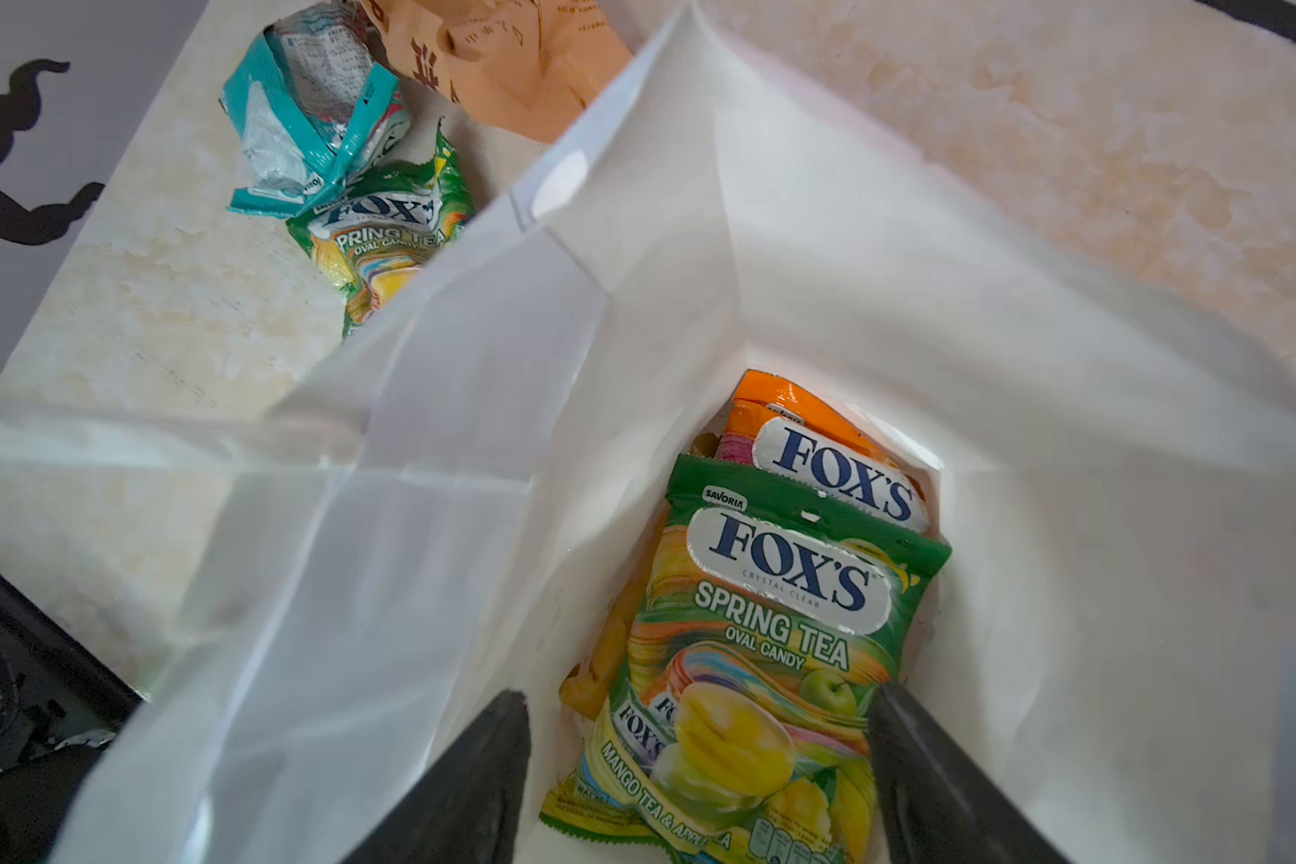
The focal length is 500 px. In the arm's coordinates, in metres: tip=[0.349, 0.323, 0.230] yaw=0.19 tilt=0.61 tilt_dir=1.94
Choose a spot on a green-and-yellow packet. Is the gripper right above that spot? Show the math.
Green-and-yellow packet: pixel (768, 621)
Spot straight below the gripper: (729, 584)
Offset right in the picture ≈ 0.017 m
Offset up in the picture ≈ -0.016 m
Picture right, in the arm's axes = (cos(yaw), sin(yaw)) = (cos(0.19), sin(0.19)) = (0.982, 0.189)
Picture up, in the arm's axes = (-sin(yaw), cos(yaw)) = (-0.189, 0.982)
Move = offset right · picture right + offset up · picture up = 0.017 · (0.982, 0.189) + (-0.016) · (-0.189, 0.982) = (0.020, -0.012) m
New position = tip + move = (0.349, 0.323) + (0.020, -0.012) = (0.369, 0.311) m
Distance to move = √(0.020² + (-0.012)²) = 0.023 m
Lined up (within 0.02 m)? 0.023 ≥ 0.02, so no
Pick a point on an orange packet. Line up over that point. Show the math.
Orange packet: pixel (783, 404)
Spot straight below the gripper: (729, 584)
Offset right in the picture ≈ 0.028 m
Offset up in the picture ≈ 0.083 m
Picture right, in the arm's axes = (cos(yaw), sin(yaw)) = (cos(0.19), sin(0.19)) = (0.982, 0.189)
Picture up, in the arm's axes = (-sin(yaw), cos(yaw)) = (-0.189, 0.982)
Move = offset right · picture right + offset up · picture up = 0.028 · (0.982, 0.189) + 0.083 · (-0.189, 0.982) = (0.012, 0.087) m
New position = tip + move = (0.349, 0.323) + (0.012, 0.087) = (0.361, 0.410) m
Distance to move = √(0.012² + 0.087²) = 0.088 m
Lined up already (within 0.02 m)? 0.088 ≥ 0.02, so no
